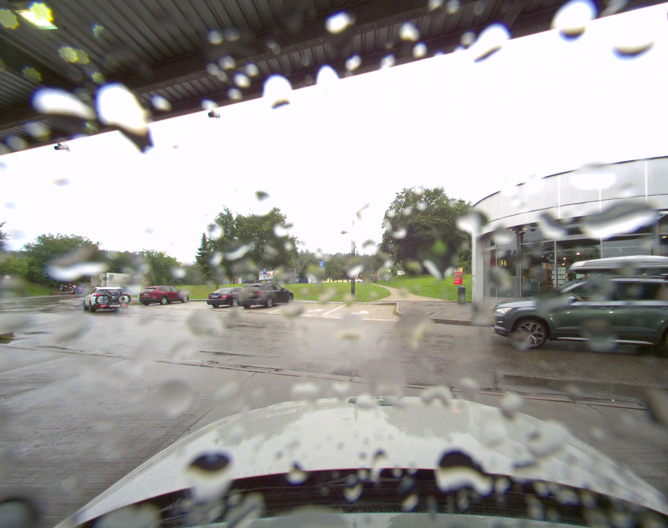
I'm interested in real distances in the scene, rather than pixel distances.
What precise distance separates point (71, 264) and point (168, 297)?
147 ft

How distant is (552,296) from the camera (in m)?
6.47

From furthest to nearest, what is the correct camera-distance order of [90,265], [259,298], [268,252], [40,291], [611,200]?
[90,265] → [40,291] → [268,252] → [259,298] → [611,200]

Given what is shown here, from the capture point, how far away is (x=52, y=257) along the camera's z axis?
59217 millimetres

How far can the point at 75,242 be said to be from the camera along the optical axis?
65805 millimetres

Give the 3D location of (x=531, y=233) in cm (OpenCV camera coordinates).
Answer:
(976, -148, 1454)

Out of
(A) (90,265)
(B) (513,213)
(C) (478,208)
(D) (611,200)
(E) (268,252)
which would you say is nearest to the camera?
(D) (611,200)

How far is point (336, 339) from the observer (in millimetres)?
8231

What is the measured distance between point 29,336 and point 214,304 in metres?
12.1

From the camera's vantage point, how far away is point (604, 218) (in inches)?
424

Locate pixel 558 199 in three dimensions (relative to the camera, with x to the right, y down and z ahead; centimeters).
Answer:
(876, -247, 1142)

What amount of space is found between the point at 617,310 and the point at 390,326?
240 inches

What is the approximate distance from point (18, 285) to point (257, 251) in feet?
118

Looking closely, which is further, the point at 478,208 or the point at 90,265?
the point at 90,265

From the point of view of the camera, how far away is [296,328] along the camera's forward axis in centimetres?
1059

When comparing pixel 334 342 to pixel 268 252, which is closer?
pixel 334 342

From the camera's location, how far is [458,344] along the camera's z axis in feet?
23.5

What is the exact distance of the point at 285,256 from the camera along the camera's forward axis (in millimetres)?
53874

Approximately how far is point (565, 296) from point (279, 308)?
16434 millimetres

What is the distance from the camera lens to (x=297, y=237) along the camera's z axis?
186 feet

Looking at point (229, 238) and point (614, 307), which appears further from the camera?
point (229, 238)

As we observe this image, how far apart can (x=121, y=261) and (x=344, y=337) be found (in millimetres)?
94719

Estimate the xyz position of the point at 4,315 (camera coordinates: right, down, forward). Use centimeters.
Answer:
(-4323, 686, 4664)
